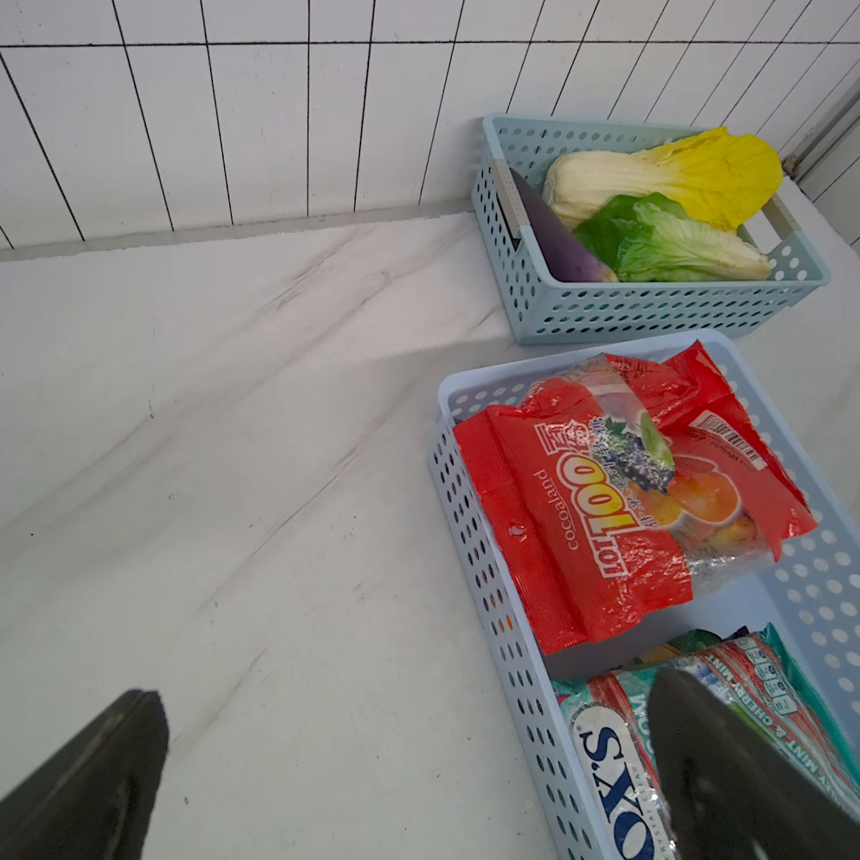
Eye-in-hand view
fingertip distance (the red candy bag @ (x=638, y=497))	8.1 inches
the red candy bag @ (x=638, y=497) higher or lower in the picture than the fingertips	higher
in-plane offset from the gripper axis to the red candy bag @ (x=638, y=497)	5.3 inches right, 2.1 inches down
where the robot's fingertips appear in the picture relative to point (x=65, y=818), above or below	above
